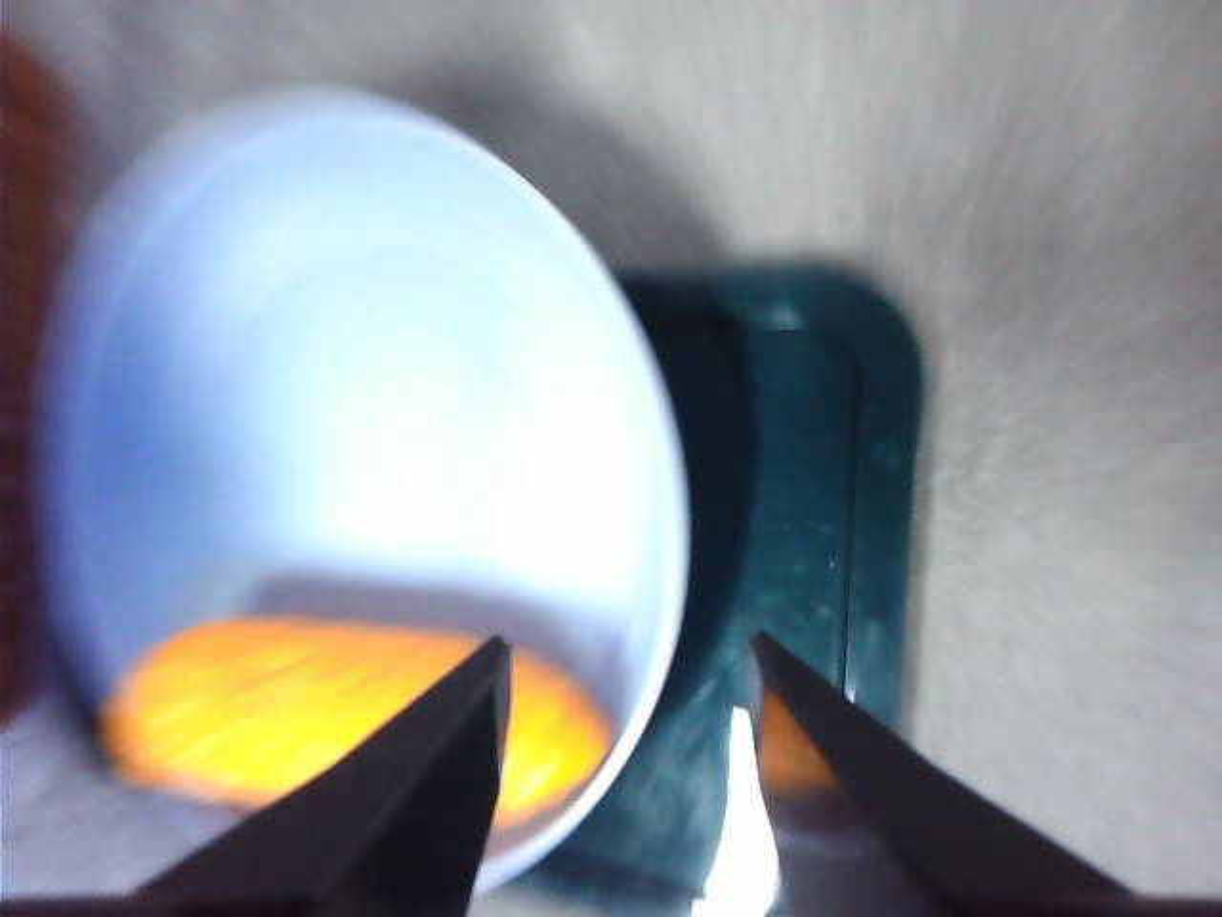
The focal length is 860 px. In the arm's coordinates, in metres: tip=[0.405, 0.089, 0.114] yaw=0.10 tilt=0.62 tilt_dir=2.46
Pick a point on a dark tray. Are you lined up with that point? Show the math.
Dark tray: at (791, 367)
Going straight down, the gripper lands at: (790, 604)
Offset right in the image ≈ 0.001 m
Offset up in the image ≈ 0.054 m
Image right, in the arm's axes = (cos(yaw), sin(yaw)) = (cos(0.10), sin(0.10)) = (0.995, 0.100)
Image up, in the arm's axes = (-sin(yaw), cos(yaw)) = (-0.100, 0.995)
Move = offset right × image right + offset up × image up = 0.001 × (0.995, 0.100) + 0.054 × (-0.100, 0.995) = (-0.004, 0.054) m
Target = tip + move = (0.405, 0.089) + (-0.004, 0.054) = (0.401, 0.143) m
Length of the move = √((-0.004)² + 0.054²) = 0.054 m
Lined up (within 0.02 m)? 0.054 ≥ 0.02, so no
